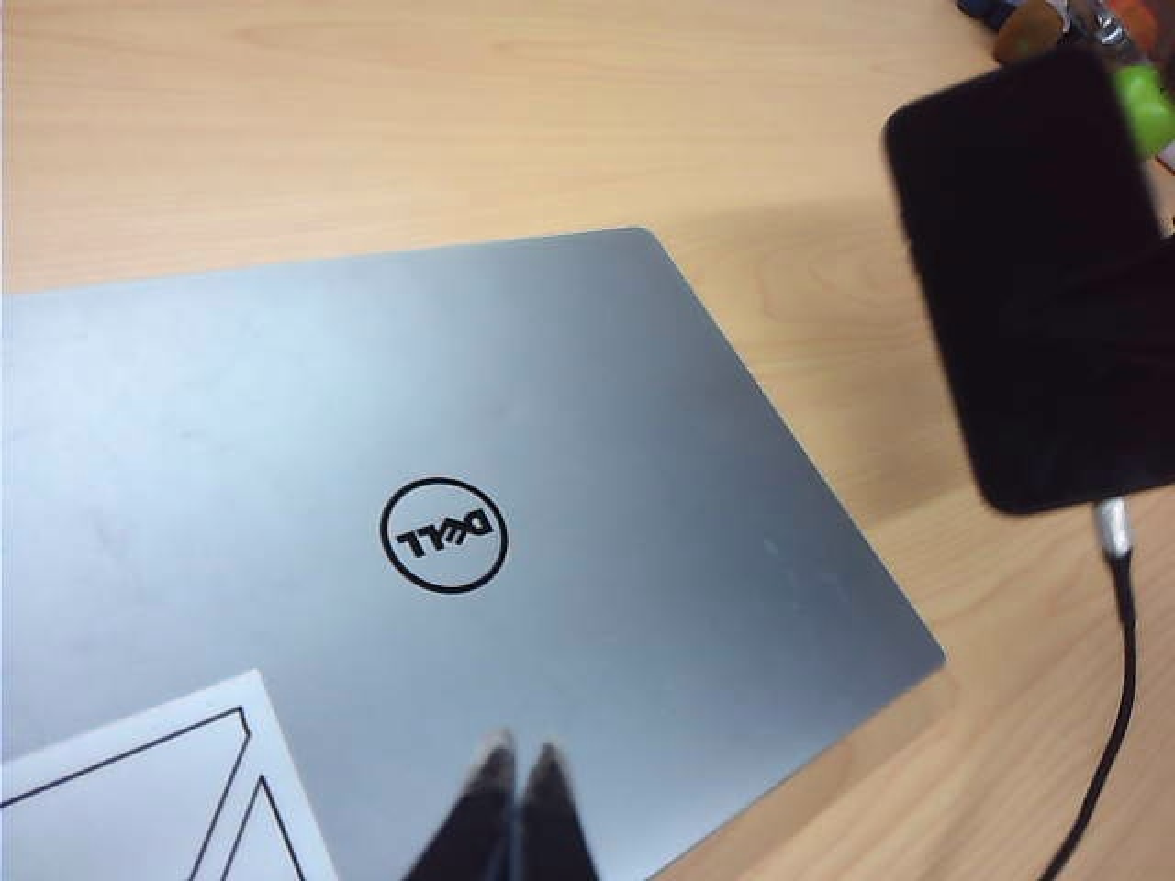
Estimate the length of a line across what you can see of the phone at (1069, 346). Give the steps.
Actual size ~ 16.2 cm
Edges: (991, 73), (1113, 497)
Size in the image = sqrt((1113 - 991)**2 + (497 - 73)**2) = 441 px
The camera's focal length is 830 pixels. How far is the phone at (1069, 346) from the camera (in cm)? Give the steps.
Distance from the camera = focal length * actual size / size in the image = 830 * 16.2 / 441 = 30.5 cm
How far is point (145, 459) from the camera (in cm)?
23.4
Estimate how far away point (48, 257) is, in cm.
27.9
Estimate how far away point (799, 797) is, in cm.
28.1
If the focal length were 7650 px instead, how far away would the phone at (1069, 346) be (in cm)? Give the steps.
Distance from the camera = focal length * actual size / size in the image = 7650 * 16.2 / 441 = 281.0 cm
